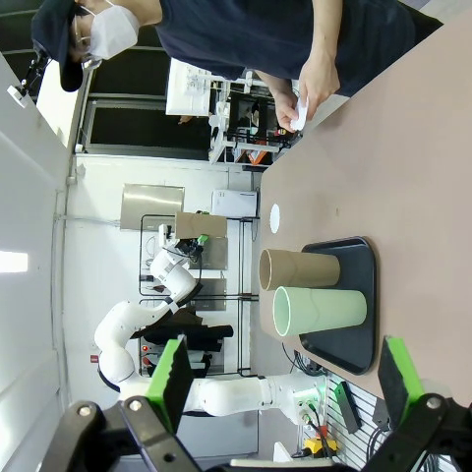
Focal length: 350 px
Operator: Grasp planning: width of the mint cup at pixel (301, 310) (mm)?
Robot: approx. 73mm
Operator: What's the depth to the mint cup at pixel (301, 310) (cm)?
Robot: approx. 58.0cm
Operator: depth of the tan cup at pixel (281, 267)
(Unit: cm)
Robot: approx. 68.2cm
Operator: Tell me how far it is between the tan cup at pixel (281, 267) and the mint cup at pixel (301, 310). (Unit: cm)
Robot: approx. 12.4cm
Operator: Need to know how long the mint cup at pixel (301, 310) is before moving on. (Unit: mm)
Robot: approx. 172mm
